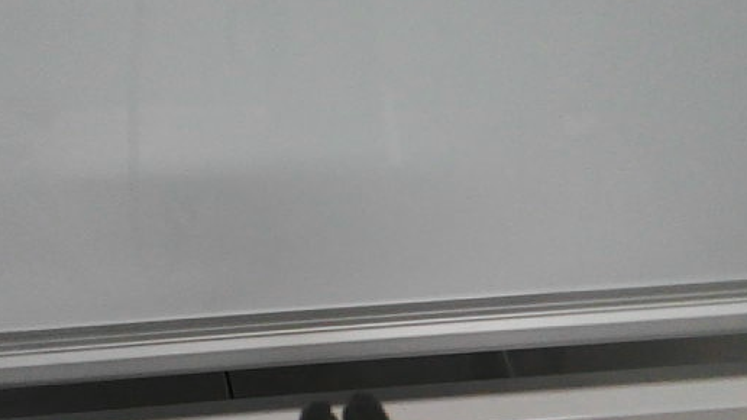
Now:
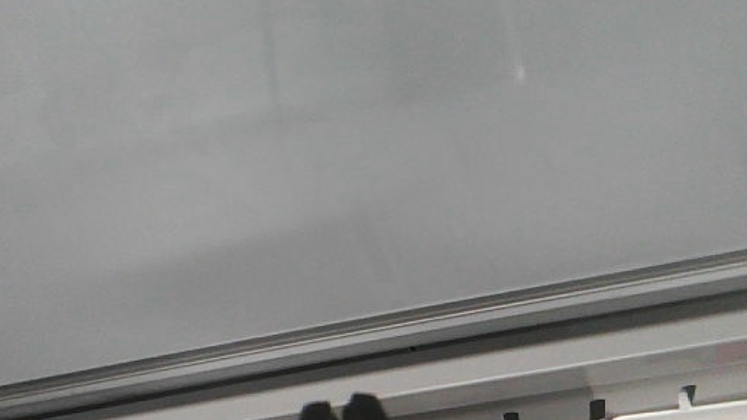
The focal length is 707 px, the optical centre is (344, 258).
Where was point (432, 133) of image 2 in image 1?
[277, 75]
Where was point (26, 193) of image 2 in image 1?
out of view
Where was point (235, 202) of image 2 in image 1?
[10, 120]
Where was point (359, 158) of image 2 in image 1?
[183, 90]
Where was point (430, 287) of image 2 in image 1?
[254, 294]
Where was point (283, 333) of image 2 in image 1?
[53, 332]
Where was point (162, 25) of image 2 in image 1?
out of view
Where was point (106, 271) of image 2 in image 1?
out of view
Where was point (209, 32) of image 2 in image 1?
out of view
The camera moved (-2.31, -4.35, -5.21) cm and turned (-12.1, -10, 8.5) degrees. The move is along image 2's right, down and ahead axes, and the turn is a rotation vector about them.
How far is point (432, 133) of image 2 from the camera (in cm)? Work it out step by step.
Same point in image 1: (277, 75)
Lens distortion: small
Corrected for the turn = (277, 75) rotated by (12.1, 10, -8.5) degrees = (360, -91)
Shift in y = -91 − 133 = -224 px
Pixels from centre = -91 − 258 = -349 px
Depth = (focal length × move down − pixels from centre × move ahead) / shift = (707 × (-4.35) − (-349) × (-5.21)) / (-224) = (-3075.45 − 1818.29) / (-224) = -4893.74 / (-224) = 21.8 cm
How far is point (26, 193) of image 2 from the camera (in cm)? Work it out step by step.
Same point in image 1: out of view, so can't triangulate
Depth by eye ≈ 22.2 cm
